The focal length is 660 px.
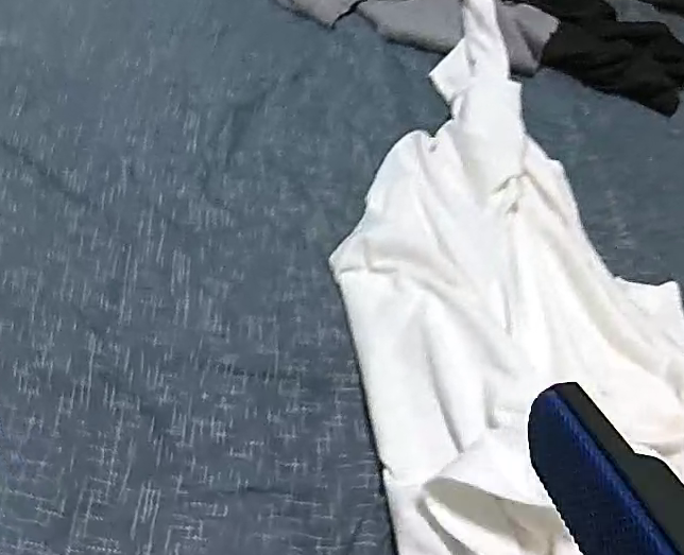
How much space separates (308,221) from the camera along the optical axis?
44.0cm

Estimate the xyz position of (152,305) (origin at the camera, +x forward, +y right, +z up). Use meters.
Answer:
(0.361, -0.107, -0.017)

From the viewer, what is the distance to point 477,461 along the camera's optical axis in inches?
12.00

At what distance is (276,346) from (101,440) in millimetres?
113

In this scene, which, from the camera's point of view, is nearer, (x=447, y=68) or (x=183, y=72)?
(x=183, y=72)

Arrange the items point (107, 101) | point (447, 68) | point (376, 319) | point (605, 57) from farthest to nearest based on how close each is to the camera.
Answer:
1. point (605, 57)
2. point (447, 68)
3. point (107, 101)
4. point (376, 319)

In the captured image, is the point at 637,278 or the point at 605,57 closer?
the point at 637,278

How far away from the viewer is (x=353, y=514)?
0.32m

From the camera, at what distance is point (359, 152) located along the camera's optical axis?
50.8 cm

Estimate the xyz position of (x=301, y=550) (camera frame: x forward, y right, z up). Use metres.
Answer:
(0.300, -0.017, -0.134)

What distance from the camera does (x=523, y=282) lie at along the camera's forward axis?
444 mm

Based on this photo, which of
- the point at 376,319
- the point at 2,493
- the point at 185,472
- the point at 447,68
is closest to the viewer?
the point at 2,493

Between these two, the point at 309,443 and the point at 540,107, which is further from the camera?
the point at 540,107

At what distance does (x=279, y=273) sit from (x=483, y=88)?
28.0 cm

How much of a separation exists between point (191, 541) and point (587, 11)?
0.79 metres

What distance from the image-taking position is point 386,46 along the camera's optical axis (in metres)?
0.65

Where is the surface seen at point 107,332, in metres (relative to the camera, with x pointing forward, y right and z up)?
(0.341, -0.127, -0.032)

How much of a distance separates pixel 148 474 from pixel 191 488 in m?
0.02

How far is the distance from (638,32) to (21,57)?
76.2 centimetres

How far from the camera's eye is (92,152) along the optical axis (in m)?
0.42

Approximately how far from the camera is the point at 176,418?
326 mm

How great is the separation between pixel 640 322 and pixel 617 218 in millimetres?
151

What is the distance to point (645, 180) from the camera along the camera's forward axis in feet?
2.01
